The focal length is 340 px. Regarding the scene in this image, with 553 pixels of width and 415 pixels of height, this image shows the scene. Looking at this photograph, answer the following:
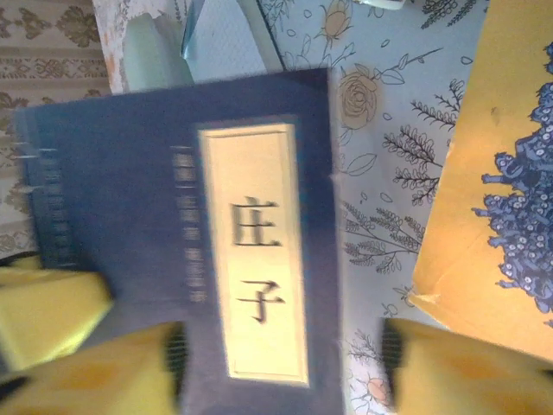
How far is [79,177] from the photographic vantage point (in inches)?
4.95

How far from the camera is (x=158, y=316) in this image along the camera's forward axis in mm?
129

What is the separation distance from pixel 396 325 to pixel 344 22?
13.5 centimetres

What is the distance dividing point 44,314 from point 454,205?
153 mm

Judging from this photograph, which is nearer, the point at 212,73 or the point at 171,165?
the point at 171,165

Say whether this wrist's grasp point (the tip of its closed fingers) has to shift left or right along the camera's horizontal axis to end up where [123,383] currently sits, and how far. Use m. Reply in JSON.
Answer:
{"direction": "left", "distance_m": 0.029}

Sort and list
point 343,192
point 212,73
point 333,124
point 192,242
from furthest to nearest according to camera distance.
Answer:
point 212,73, point 343,192, point 192,242, point 333,124

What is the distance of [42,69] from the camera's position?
57.4 cm

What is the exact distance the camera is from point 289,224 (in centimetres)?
10.4

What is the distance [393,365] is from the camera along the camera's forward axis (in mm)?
85

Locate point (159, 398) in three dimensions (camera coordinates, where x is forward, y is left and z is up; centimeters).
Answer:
(7.5, 2.7, -4.3)

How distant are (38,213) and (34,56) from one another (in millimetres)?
595

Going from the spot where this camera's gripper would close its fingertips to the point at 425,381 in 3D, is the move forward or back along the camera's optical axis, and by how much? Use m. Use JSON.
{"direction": "back", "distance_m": 0.025}

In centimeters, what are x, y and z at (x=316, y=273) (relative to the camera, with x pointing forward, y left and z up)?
(10.6, -1.2, -2.1)

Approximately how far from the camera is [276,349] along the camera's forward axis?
0.384 feet

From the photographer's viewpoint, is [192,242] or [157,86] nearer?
[192,242]

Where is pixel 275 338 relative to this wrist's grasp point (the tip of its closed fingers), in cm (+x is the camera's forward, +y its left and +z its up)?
(2.3, 0.3, -1.0)

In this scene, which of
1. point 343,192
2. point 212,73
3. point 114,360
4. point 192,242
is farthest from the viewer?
point 212,73

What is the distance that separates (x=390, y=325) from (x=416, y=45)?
0.105 metres

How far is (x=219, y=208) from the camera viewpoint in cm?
11.0

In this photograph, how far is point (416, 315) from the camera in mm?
159

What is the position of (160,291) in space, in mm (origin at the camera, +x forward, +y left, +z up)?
(126, 44, -32)

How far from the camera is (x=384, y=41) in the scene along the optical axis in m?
0.140

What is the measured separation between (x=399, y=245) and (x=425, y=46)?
8.5cm

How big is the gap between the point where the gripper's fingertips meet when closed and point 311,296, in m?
0.019

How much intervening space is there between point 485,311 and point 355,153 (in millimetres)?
88

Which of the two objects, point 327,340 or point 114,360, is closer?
point 114,360
